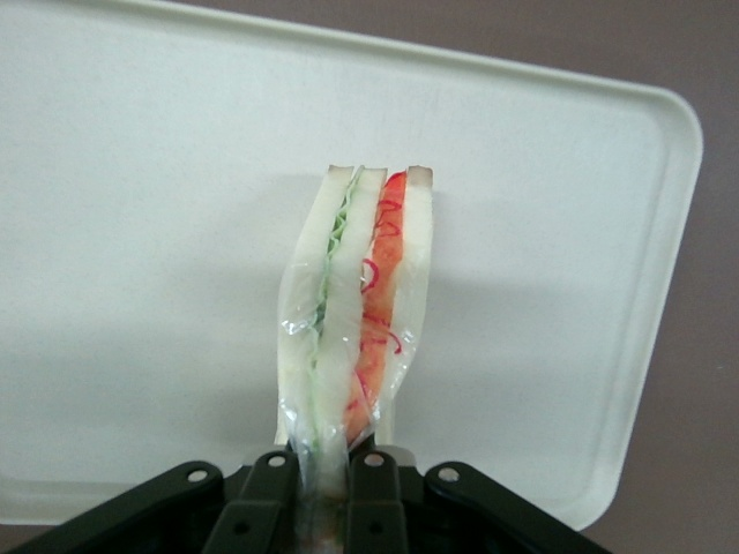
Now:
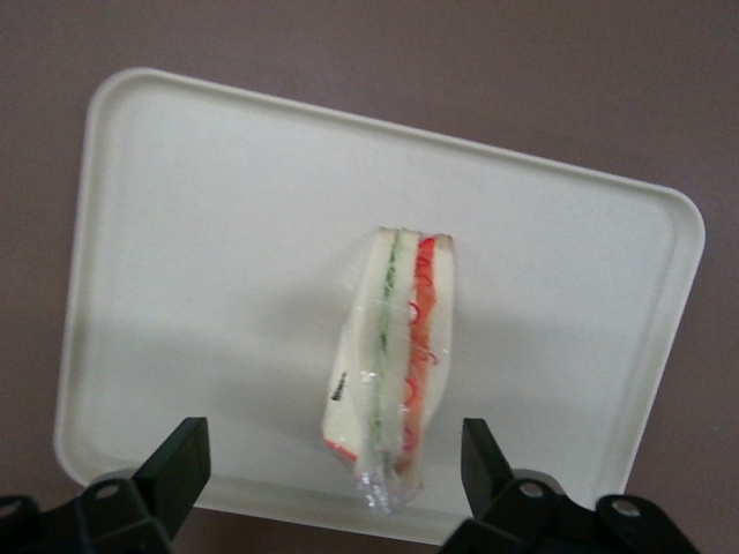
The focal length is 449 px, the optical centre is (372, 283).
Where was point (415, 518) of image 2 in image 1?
hidden
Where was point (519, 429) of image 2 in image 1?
[506, 391]
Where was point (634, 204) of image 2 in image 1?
[619, 112]
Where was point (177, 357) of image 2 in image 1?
[87, 348]
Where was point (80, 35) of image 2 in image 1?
out of view
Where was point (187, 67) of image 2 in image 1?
out of view
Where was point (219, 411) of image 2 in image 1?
[150, 408]
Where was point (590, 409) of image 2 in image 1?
[585, 358]
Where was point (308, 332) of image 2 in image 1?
[246, 302]
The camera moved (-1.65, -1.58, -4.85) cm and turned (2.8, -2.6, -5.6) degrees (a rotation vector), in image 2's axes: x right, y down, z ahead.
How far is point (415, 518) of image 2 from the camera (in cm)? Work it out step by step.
In image 1: hidden, so can't triangulate
Estimated depth: about 31.6 cm
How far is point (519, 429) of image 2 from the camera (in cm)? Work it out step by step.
In image 1: (506, 391)
Lens distortion: small
Corrected for the turn = (506, 391) rotated by (-2.8, 2.6, 5.6) degrees = (518, 430)
Parallax in x = 518 - 519 = -1 px, too small to triangulate
Estimated depth: about 30.7 cm
